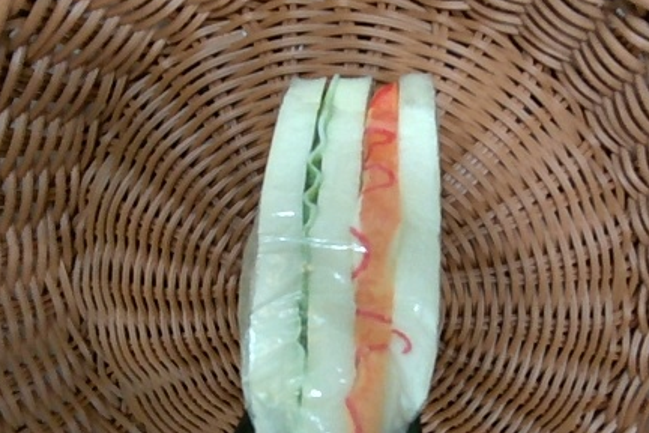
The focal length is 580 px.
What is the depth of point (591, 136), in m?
0.203
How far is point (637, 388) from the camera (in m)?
0.218
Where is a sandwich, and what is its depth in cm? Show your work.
Pixel: (340, 334)
Opposite edges: (241, 336), (437, 339)
Size in the image = √((437 - 241)² + (339 - 336)²) = 196 px
True size ≈ 4.7 cm
Distance = focal length × true size / size in the image = 580 × 4.7 / 196 = 13.9 cm
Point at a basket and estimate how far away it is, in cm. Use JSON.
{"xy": [615, 182], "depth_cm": 20.8}
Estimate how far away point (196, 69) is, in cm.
20.7
